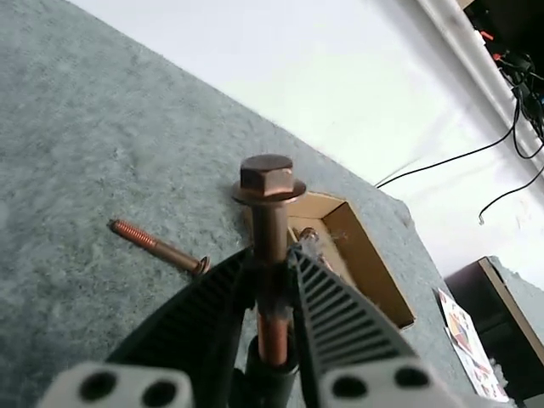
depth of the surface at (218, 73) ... 473 millimetres
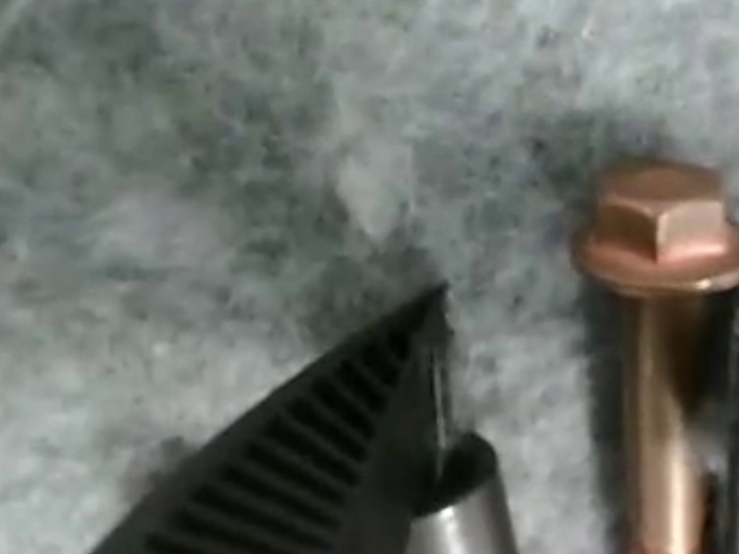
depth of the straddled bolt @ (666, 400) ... 110 millimetres
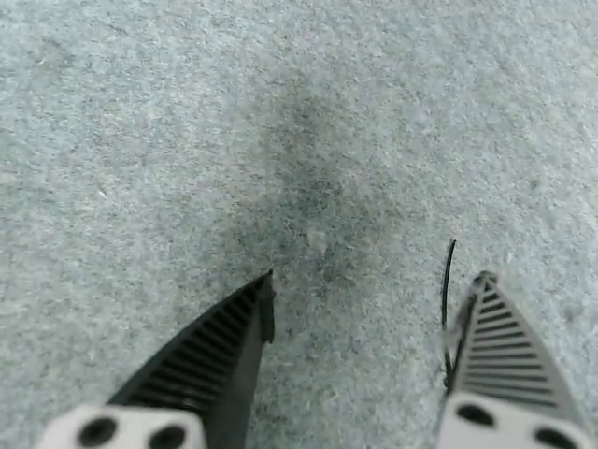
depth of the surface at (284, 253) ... 198 millimetres
